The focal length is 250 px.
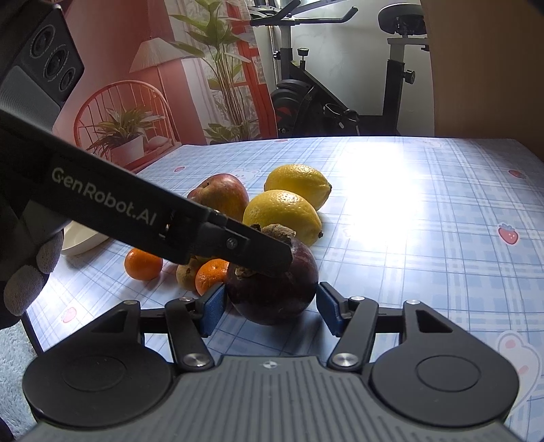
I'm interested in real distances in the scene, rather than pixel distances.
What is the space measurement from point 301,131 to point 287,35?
1.650 ft

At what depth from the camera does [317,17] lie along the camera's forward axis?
3.160ft

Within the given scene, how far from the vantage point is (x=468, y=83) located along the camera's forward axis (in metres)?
0.341

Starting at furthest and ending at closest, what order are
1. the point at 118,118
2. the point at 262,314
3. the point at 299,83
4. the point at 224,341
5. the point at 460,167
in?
the point at 299,83 → the point at 118,118 → the point at 460,167 → the point at 224,341 → the point at 262,314

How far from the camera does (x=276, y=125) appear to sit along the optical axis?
48.11 inches

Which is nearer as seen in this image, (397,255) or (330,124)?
(397,255)

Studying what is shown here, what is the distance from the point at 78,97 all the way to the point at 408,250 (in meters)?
1.045

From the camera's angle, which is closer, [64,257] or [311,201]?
[311,201]

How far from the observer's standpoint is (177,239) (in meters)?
0.084

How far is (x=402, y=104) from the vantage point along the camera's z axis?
999mm

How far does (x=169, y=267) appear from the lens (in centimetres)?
24.3

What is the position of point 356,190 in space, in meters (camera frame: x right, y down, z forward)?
(0.100, -0.038, 0.284)

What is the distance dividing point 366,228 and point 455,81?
44.5 cm

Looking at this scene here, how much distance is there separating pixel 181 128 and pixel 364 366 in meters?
1.069

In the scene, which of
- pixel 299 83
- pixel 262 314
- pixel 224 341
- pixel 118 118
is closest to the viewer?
pixel 262 314

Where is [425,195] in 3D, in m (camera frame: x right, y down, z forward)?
(0.173, -0.031, 0.245)

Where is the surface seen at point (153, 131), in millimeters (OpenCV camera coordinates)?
(-458, -361, 887)

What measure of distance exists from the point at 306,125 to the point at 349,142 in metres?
0.837

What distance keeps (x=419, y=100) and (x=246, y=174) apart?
1.015 metres

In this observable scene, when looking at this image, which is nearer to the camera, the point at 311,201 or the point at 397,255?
the point at 397,255

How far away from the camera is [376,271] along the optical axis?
0.183 metres

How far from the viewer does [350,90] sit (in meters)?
1.180

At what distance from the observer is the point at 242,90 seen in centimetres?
104.6
